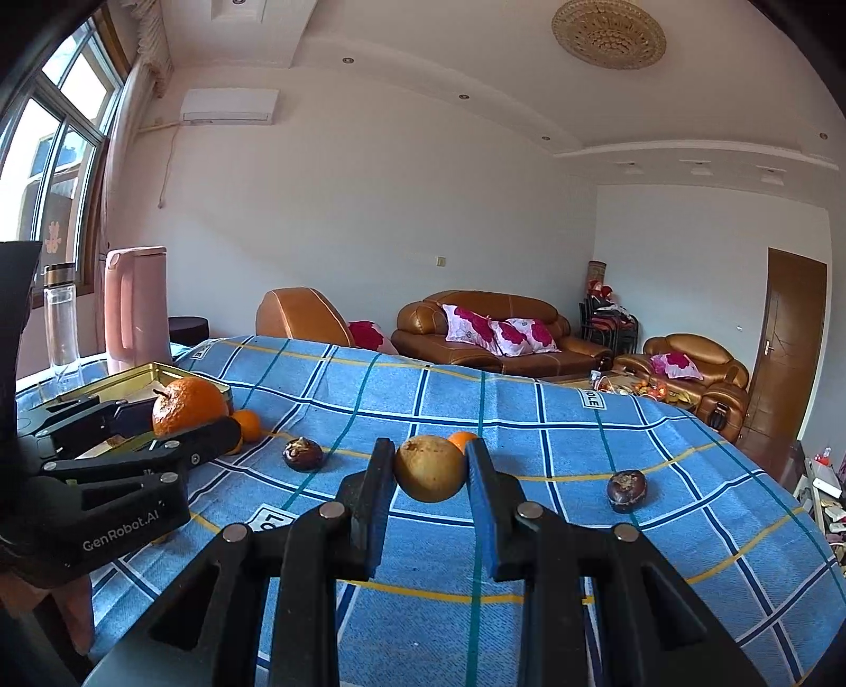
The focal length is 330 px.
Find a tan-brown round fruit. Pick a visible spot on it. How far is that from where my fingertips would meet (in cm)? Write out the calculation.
Where the fingertips would meet: at (429, 453), depth ≈ 12.9 cm
Tan-brown round fruit: at (429, 467), depth ≈ 10.4 cm
Forward = object depth − fingertip depth = 10.4 − 12.9 = -2.5 cm
Right of the fingertips ≈ 0.0 cm
Down from the fingertips ≈ -0.2 cm
Distance = √(forward² + right² + down²) = √((-2.5)² + 0.0² + (-0.2)²) = 2.5 cm
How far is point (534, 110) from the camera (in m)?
2.412
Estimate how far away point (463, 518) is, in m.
0.246
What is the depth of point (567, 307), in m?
3.976
